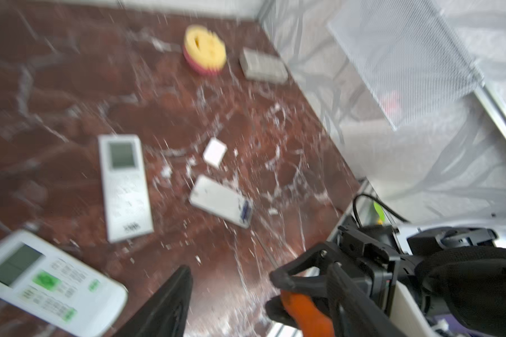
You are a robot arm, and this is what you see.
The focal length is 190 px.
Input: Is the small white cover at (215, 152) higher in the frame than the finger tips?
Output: yes
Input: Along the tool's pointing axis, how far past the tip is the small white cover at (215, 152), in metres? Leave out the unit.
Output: 0.33
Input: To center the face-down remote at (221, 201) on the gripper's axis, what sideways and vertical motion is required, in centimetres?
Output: left by 7 / down by 13
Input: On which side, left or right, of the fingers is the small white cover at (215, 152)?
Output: left
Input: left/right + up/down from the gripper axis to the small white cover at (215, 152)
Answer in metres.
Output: left by 0.09 / down by 0.07
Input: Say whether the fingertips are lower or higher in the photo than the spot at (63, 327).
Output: higher
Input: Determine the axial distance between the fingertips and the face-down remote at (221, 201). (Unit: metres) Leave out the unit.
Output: 0.24
